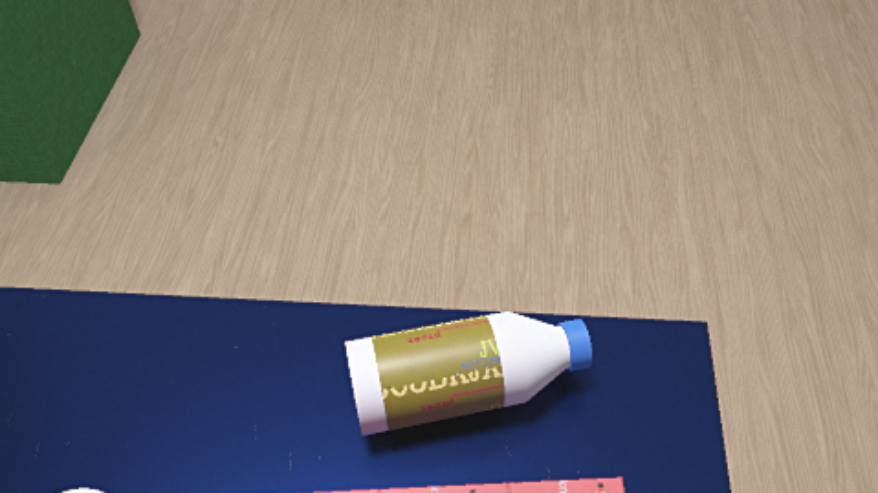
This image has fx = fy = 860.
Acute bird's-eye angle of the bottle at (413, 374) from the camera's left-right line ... 12°
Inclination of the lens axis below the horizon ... 48°
